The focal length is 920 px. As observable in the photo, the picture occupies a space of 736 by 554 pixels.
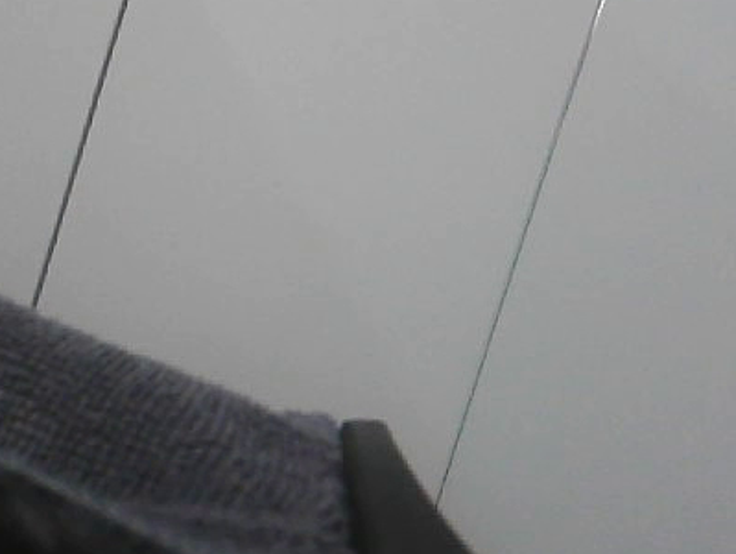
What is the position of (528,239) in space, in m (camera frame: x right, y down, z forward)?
(0.096, -0.023, 0.559)

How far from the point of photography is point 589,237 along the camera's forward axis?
0.558 metres

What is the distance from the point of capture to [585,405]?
56.9 centimetres

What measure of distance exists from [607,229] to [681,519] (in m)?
0.182

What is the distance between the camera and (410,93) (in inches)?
21.66

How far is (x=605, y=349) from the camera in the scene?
1.855 ft

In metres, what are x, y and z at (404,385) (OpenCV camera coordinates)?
(0.022, 0.066, 0.569)

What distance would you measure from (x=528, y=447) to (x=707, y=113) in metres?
0.225

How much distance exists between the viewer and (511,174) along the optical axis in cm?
55.5

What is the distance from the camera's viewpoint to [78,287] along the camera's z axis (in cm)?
56.6

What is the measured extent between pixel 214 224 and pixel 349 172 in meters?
0.088

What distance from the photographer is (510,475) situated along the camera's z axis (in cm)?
57.6

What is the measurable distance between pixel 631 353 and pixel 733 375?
60 mm

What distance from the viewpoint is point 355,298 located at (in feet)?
1.849

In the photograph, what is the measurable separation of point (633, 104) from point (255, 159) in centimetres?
22.6

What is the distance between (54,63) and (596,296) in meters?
0.356

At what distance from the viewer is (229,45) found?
54.8 centimetres

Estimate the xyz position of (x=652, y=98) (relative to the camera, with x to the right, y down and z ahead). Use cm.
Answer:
(16.6, -10.5, 54.9)
